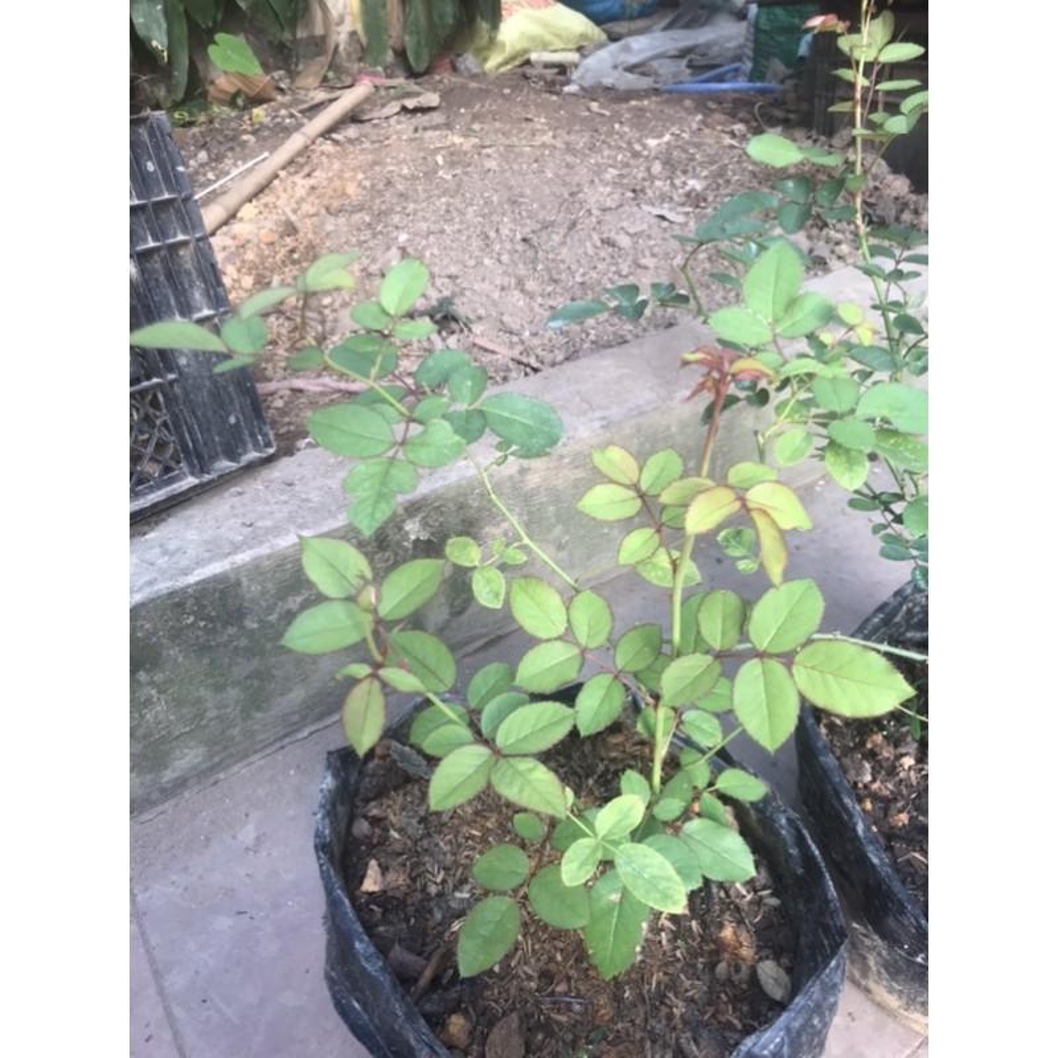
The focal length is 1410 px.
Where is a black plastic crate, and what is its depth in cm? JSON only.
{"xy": [176, 380], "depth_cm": 122.7}
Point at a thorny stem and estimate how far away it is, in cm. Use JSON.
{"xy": [689, 537], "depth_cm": 86.2}
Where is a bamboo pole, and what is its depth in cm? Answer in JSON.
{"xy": [282, 158], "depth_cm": 179.3}
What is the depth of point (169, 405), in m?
1.233
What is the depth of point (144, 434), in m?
1.232
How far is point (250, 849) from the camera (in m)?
1.262
